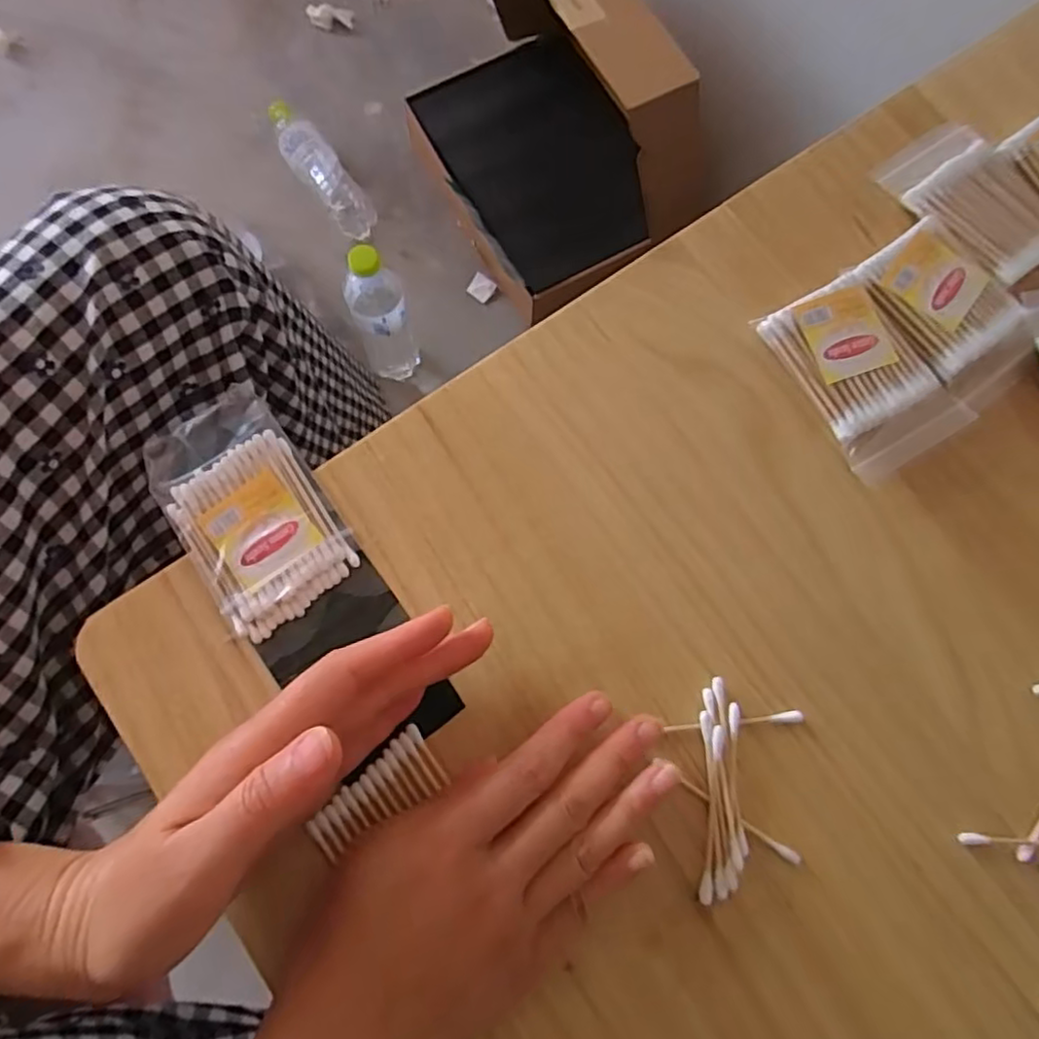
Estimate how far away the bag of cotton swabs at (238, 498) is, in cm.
30.1
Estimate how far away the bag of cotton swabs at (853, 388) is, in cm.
31.9
